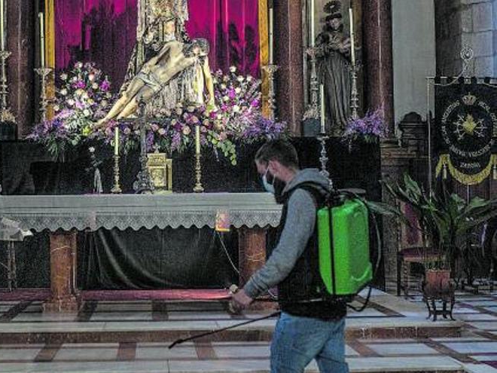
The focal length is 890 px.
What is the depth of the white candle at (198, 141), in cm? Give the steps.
Endpoints: (197, 124), (198, 157)
Actual size ≈ 33.2 cm
Size in pixels = sqrt((198 - 197)^2 + (157 - 124)^2) = 33 px
Distance = focal length * actual size / size in pixels = 890 * 33.2 / 33 = 895.4 cm
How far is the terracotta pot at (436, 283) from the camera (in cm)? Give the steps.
Endpoints: (423, 282), (452, 282)
Actual size ≈ 24.9 cm
Size in pixels = 452 - 423 = 29 px
Distance = focal length * actual size / size in pixels = 890 * 24.9 / 29 = 764.2 cm
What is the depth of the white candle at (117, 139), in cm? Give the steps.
Endpoints: (117, 127), (117, 155)
Actual size ≈ 29.3 cm
Size in pixels = 155 - 127 = 28 px
Distance = focal length * actual size / size in pixels = 890 * 29.3 / 28 = 931.3 cm
